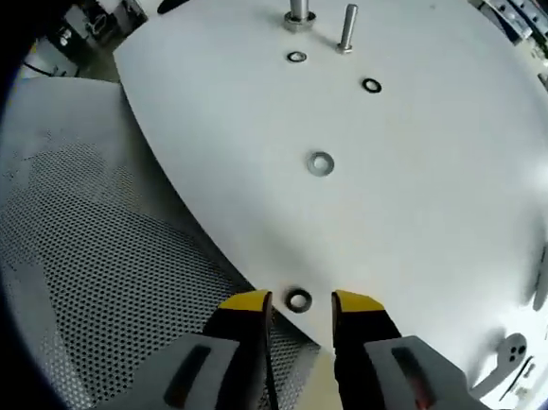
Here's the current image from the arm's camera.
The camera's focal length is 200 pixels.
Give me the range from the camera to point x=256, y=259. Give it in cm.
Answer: Somewhere near 14.1 cm.
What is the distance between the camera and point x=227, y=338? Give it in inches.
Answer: Estimated at 2.6 in.
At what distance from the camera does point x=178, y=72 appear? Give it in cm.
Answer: 17.7 cm, roughly.
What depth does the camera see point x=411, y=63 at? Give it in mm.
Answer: The depth is 142 mm.
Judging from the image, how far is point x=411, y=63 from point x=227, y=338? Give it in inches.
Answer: It comes to 11.2 in.
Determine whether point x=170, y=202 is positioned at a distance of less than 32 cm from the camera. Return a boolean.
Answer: true
